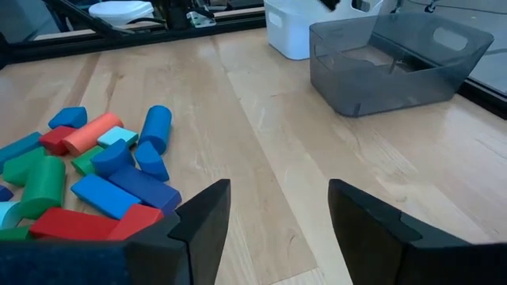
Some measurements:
<question>Does the right half of the photo contain less or more of the green block at (18,165) than the left half?</question>
<answer>less</answer>
<question>In standard image coordinates, is the x value of the light blue block at (9,213) less than half the image width?</question>
<answer>yes</answer>
<question>Which side of the image, left or right, is nearer to the green block at (18,165)?</question>
<answer>left</answer>
<question>Would the light blue block at (9,213) survive a crop that discards everything to the left of the gripper?</question>
<answer>no</answer>
